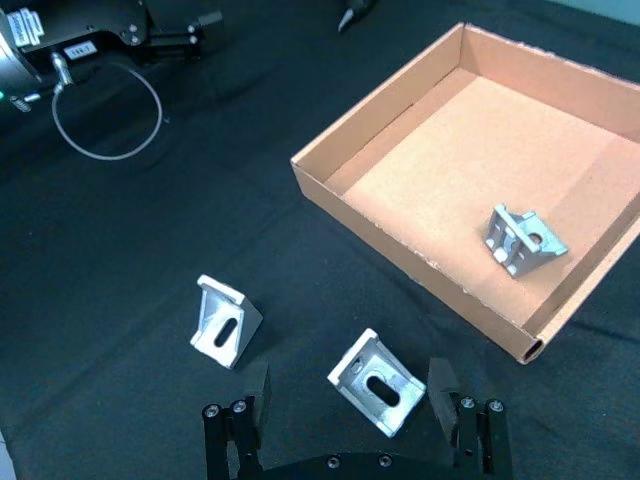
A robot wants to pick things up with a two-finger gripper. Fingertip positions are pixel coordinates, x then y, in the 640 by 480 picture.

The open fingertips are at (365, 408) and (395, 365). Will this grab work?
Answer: No

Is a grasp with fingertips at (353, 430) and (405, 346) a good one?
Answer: Yes

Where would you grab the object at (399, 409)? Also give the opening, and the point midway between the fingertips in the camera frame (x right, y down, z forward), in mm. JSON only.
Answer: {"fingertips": [[371, 462], [379, 310]], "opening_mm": 84, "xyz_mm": [32, 80, 225]}

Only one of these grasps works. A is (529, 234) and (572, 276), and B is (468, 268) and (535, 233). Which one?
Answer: B

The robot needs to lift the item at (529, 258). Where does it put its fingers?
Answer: [[486, 219], [537, 282]]

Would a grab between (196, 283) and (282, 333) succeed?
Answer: Yes

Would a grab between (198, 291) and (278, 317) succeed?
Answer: Yes

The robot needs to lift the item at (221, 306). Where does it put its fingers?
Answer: [[182, 324], [277, 321]]

